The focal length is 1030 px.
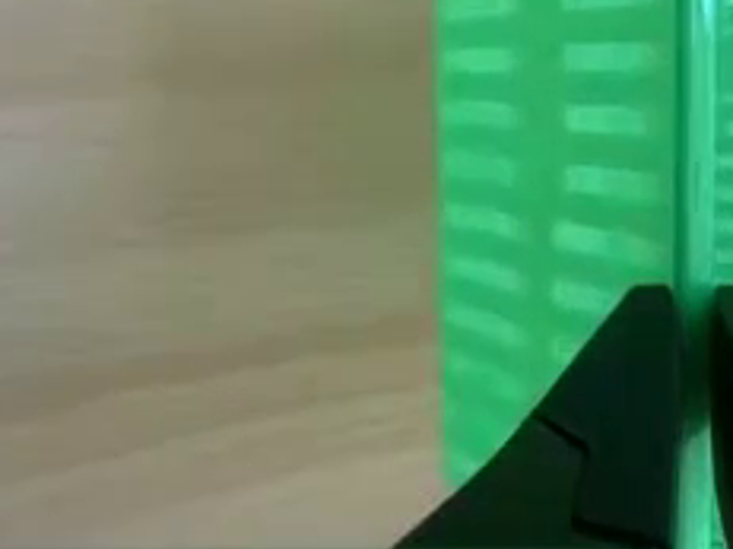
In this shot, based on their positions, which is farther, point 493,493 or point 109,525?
point 109,525

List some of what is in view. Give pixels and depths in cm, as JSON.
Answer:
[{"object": "shelf", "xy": [23, 80], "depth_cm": 20.7}]

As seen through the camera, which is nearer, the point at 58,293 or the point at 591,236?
the point at 591,236

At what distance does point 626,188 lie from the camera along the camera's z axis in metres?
0.11

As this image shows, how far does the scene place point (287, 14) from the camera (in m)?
0.22

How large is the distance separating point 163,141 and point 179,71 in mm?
14

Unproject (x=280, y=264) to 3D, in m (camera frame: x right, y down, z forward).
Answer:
(-0.016, -0.002, 0.216)

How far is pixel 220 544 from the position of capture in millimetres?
214

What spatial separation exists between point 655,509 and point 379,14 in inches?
6.84

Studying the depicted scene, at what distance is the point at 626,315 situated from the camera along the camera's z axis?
3.73 inches

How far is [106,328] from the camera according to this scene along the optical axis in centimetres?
21.0

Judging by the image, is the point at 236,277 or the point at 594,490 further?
the point at 236,277

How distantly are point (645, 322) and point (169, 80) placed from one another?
0.466 feet

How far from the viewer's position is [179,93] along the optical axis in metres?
0.21

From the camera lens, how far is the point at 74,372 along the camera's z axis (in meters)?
0.21

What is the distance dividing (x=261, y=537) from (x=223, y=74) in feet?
0.30

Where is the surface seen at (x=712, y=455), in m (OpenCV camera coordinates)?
(0.032, 0.017, 0.094)

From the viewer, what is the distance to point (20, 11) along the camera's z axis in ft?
0.68
